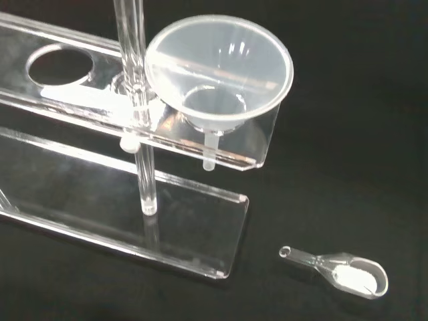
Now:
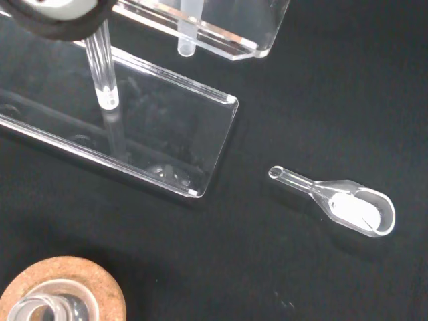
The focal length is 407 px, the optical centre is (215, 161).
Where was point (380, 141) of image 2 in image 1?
[366, 220]
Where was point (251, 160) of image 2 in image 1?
[263, 244]
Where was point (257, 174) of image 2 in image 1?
[270, 254]
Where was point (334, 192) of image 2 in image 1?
[334, 264]
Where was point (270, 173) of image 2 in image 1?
[280, 253]
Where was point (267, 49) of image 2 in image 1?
[263, 162]
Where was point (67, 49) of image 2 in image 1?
[116, 173]
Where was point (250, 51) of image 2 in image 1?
[252, 164]
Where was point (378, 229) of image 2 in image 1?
[376, 292]
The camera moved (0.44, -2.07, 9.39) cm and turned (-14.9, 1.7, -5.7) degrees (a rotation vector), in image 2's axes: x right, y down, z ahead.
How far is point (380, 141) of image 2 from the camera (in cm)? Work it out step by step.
In image 1: (366, 220)
Lens distortion: small
Without the rotation = (366, 220) rotated by (14.9, -1.7, 5.7) degrees = (350, 128)
Parallax in x = 350 − 380 = -30 px
Pixels from centre = 350 − 215 = 135 px
Depth = (focal length × move right − pixels from centre × move ahead) ÷ parallax = (407 × 0.44 − 135 × 9.39) ÷ (-30) = (179.08 − 1267.65) ÷ (-30) = -1088.57 ÷ (-30) = 36.3 cm
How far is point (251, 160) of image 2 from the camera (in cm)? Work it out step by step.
In image 1: (263, 244)
Lens distortion: small
Without the rotation = (263, 244) rotated by (14.9, -1.7, 5.7) degrees = (247, 141)
Parallax in y = 141 − 160 = -19 px
Pixels from centre = 141 − 161 = -20 px
Depth = (focal length × move down − pixels from centre × move ahead) ÷ parallax = (407 × (-2.07) − (-20) × 9.39) ÷ (-19) = (-842.49 − (-187.8)) ÷ (-19) = -654.69 ÷ (-19) = 34.5 cm
